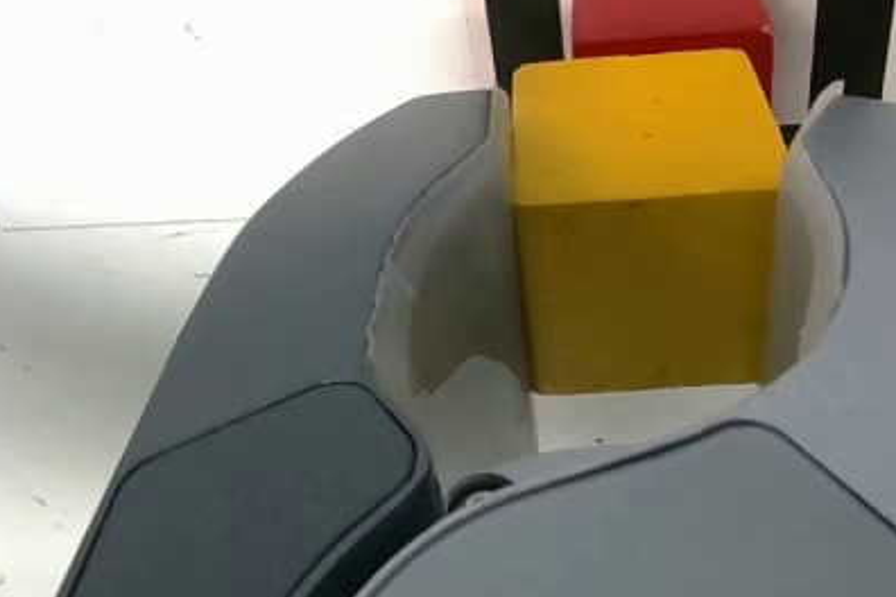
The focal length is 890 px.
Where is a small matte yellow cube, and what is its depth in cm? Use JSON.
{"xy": [648, 157], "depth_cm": 12.3}
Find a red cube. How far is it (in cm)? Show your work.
Pixel: (684, 5)
Opposite edges: (573, 28), (772, 28)
Span in the image = 772 - 573 = 199 px
True span ≈ 4.0 cm
Distance = focal length · true span / span in the image = 890 · 4.0 / 199 = 17.9 cm
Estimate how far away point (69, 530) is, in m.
0.366
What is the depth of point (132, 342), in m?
0.297
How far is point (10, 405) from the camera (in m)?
0.321
